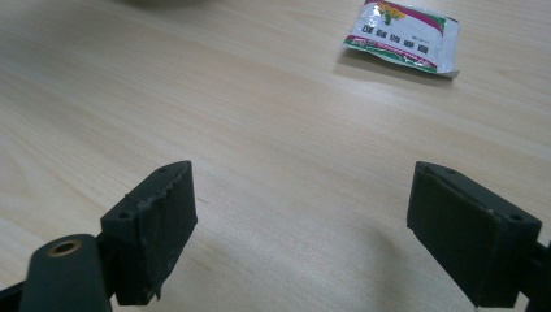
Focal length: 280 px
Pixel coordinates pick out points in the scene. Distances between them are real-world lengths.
the spot at x=433, y=143 to the spot at x=442, y=259 dist ... 8.0 cm.
camera range to the spot at x=442, y=259 ... 7.7 cm.
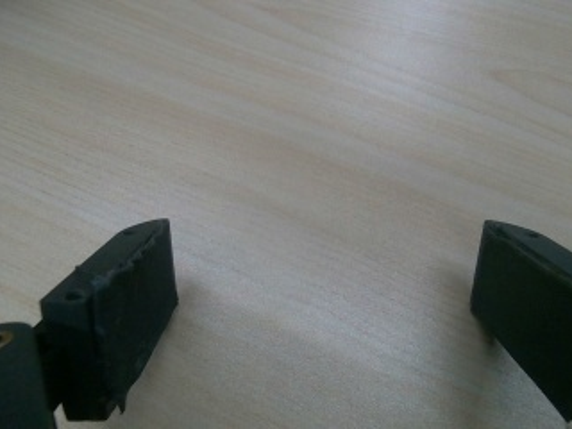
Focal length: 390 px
the spot at x=522, y=74 to the spot at x=142, y=126 dist ... 14.1 cm.
camera range to the spot at x=522, y=74 ... 14.5 cm.
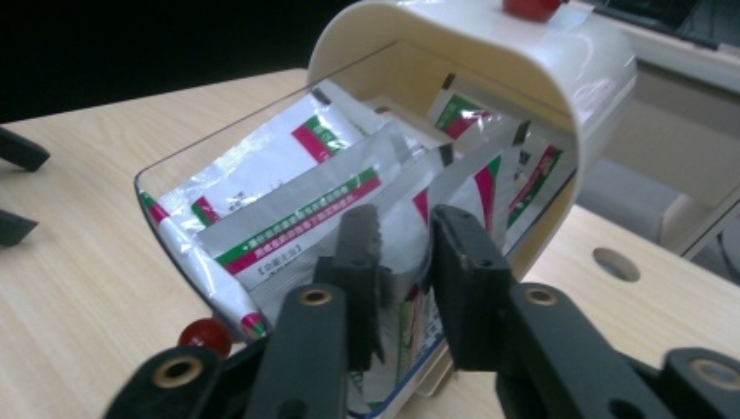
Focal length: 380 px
the spot at x=636, y=318 to the spot at x=705, y=341 dist ... 6.3 cm.
camera range to the spot at x=393, y=355 ... 10.9 cm.
